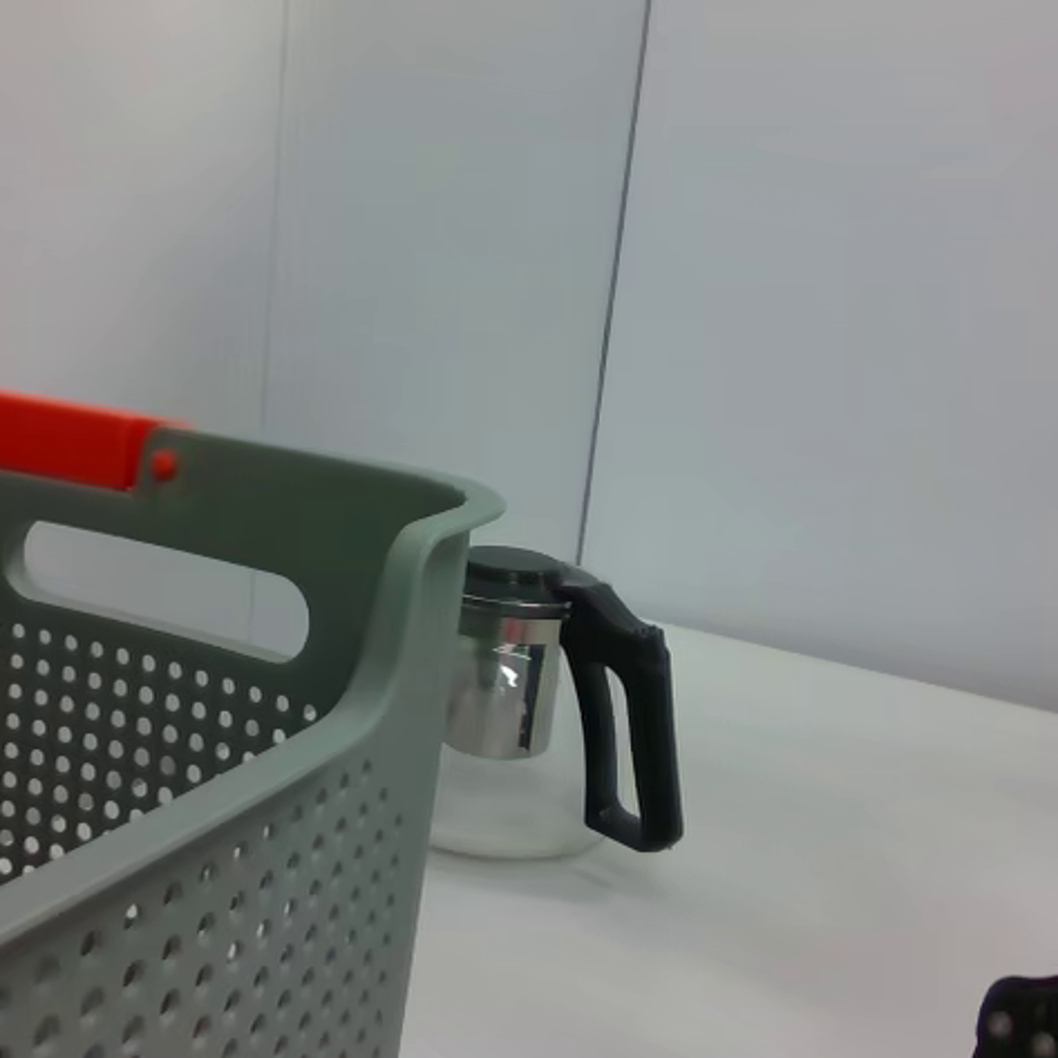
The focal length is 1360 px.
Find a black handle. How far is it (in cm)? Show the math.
Pixel: (602, 636)
Edge pixels: (606, 584), (642, 850)
Span in pixels = √((642 - 606)² + (850 - 584)²) = 268 px
True span ≈ 10.9 cm
Depth = focal length × true span / span in pixels = 1360 × 10.9 / 268 = 55.3 cm
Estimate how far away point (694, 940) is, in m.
0.532
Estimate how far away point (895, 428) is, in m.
0.894
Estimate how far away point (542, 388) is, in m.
0.909
